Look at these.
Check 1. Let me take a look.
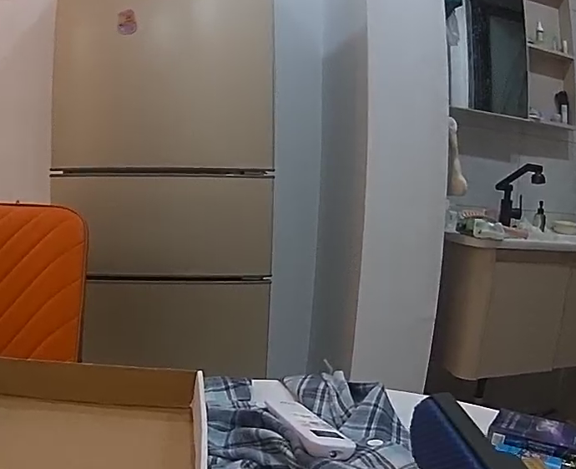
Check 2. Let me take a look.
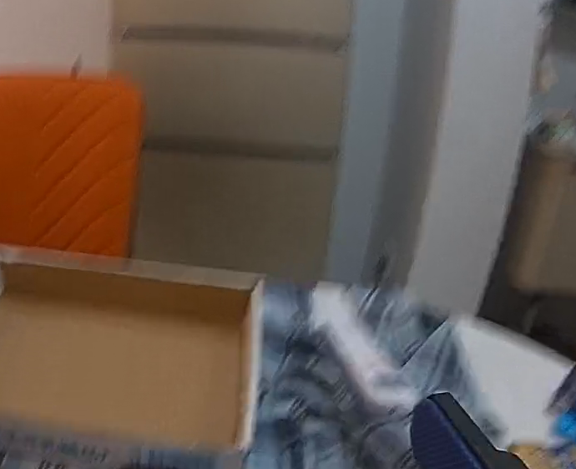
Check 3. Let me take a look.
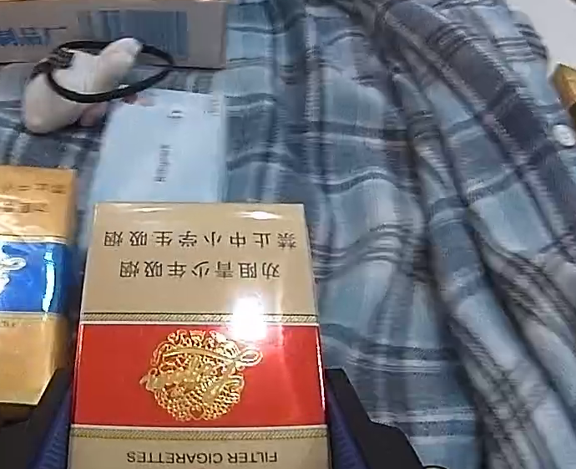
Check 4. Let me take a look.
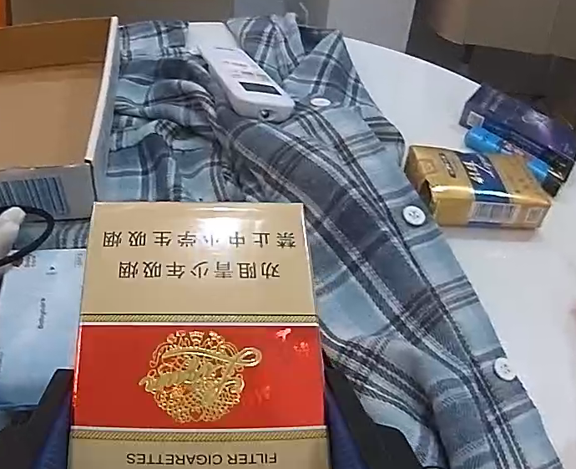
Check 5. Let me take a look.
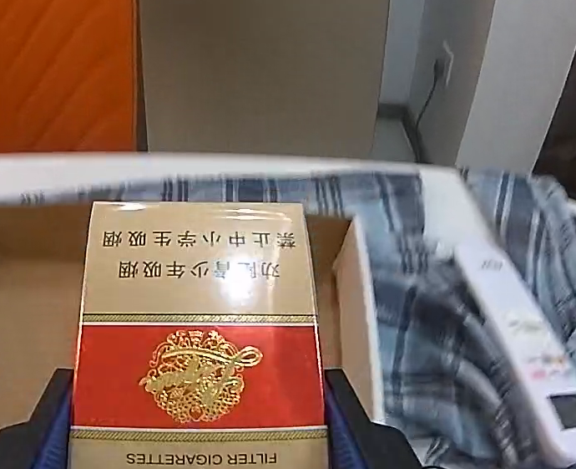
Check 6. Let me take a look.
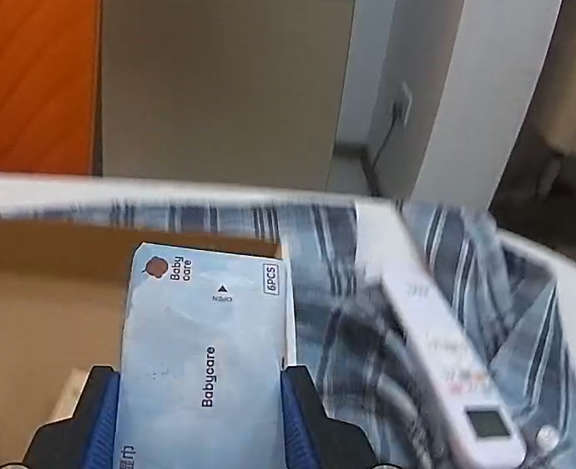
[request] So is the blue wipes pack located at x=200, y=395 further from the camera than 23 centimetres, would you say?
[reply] No
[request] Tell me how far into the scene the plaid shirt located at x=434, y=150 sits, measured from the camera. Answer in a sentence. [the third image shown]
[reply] It's 20.1 centimetres away.
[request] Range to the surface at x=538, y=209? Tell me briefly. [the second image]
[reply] Around 127.4 centimetres.
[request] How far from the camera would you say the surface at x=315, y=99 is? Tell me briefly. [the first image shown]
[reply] 169.5 centimetres, roughly.
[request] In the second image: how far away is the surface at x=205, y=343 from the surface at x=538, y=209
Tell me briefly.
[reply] Straight line: 116.1 centimetres.
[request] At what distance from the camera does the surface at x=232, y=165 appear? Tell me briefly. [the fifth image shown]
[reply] 34.0 centimetres or so.
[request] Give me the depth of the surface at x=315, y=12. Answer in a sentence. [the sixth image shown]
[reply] It's 87.8 centimetres away.
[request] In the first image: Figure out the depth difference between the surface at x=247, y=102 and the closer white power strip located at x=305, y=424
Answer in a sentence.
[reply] My estimate is 74.5 centimetres.
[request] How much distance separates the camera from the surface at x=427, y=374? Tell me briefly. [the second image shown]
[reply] Depth: 38.6 centimetres.
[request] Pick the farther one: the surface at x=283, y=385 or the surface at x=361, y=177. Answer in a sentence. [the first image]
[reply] The more distant is the surface at x=361, y=177.
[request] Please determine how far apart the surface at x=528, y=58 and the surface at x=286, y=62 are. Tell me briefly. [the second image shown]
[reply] About 60.9 centimetres apart.
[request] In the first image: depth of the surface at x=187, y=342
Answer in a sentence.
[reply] The camera is 117.3 centimetres from the surface at x=187, y=342.
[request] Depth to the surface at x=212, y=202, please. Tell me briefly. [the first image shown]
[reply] About 114.9 centimetres.
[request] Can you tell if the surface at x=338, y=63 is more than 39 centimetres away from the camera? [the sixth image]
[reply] Yes
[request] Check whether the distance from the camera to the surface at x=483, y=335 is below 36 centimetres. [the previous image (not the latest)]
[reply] Yes
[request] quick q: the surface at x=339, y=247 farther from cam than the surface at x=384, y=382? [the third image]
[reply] Yes
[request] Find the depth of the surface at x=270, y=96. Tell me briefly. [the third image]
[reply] Looks like 20.3 centimetres.
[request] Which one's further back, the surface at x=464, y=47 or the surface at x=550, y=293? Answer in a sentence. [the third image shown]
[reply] My answer is the surface at x=464, y=47.
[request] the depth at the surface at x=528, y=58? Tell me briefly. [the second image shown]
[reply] Close to 111.4 centimetres.
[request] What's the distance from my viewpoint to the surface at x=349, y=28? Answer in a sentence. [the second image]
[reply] The camera is 101.6 centimetres from the surface at x=349, y=28.
